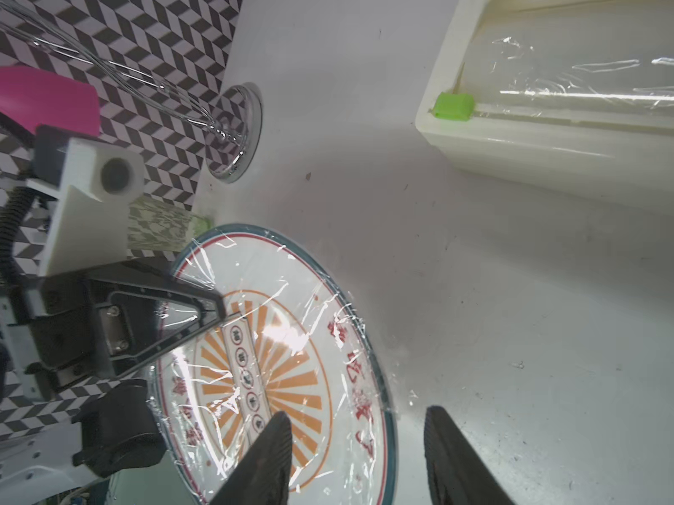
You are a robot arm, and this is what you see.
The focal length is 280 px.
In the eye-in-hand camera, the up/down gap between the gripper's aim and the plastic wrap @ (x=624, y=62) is ten centimetres up.
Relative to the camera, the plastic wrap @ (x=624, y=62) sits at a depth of twelve centimetres.
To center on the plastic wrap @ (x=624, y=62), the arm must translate right.
